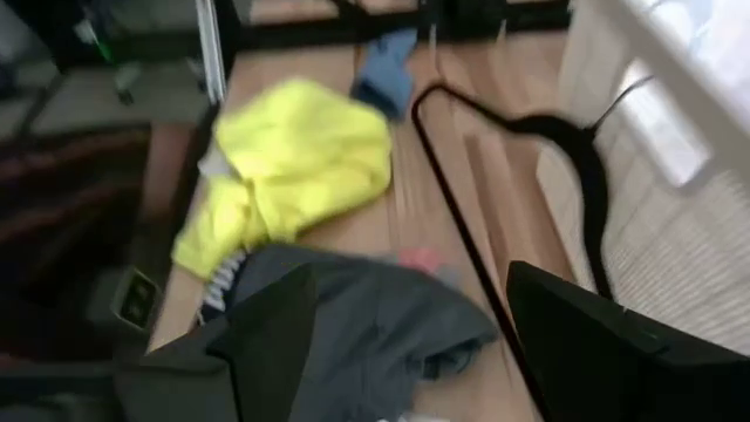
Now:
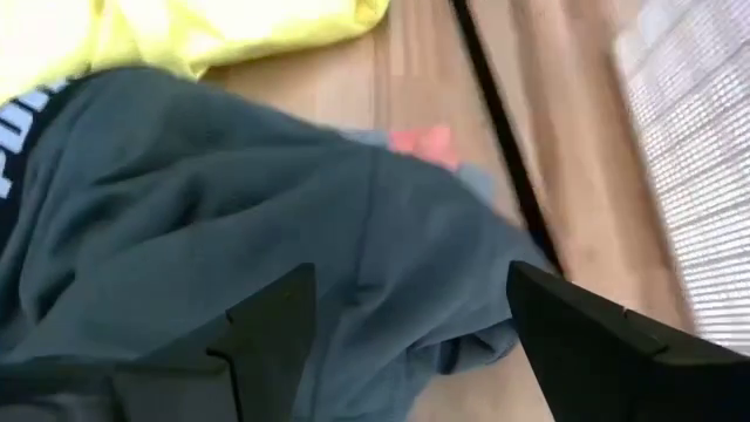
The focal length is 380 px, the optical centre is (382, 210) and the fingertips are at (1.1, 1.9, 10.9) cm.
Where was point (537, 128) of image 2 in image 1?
[490, 235]
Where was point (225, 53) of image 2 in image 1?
[305, 221]
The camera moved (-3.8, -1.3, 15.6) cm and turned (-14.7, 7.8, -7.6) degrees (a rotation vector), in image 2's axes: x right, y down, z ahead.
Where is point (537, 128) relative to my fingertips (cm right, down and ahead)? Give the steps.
In image 1: (490, 235)
Lens distortion: small
Without the rotation = (490, 235) rotated by (14.7, -7.8, 7.6) degrees = (439, 148)
Parallax in x = 439 - 537 = -98 px
Pixels from centre = 439 - 382 = 57 px
Depth = (focal length · move right - pixels from centre · move ahead) / parallax = (380 · (-3.8) - 57 · 15.6) / (-98) = (-1444 - 889.2) / (-98) = -2333.2 / (-98) = 23.8 cm
Right of the camera = (x - centre x) · depth / focal length = (537 - 382) · 23.8 / 380 = 9.7 cm
Down from the camera = (y - centre y) · depth / focal length = (128 - 210) · 23.8 / 380 = -5.1 cm
From the fingertips = (right, down, depth) - fingertips = (9.7, -5.1, 23.8) - (1.1, 1.9, 10.9) = (8.6, -7.0, 12.9) cm
Between the fingers? no
